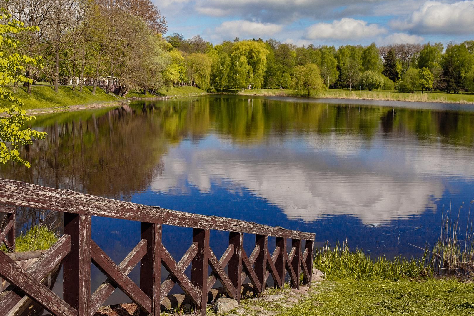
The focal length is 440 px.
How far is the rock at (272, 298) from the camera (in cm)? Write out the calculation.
Opposite edges: (262, 299), (284, 296)
Real span ≈ 32.4 cm
Span in pixels = √((284 − 262)² + (299 − 296)²) = 22 px
Distance from the camera = focal length × real span ÷ span in pixels = 440 × 32.4 ÷ 22 = 648.0 cm
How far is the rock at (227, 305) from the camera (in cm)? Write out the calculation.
Opposite edges: (214, 310), (236, 300)
Real span ≈ 30.0 cm
Span in pixels = √((236 − 214)² + (310 − 300)²) = 24 px
Distance from the camera = focal length × real span ÷ span in pixels = 440 × 30.0 ÷ 24 = 550.0 cm
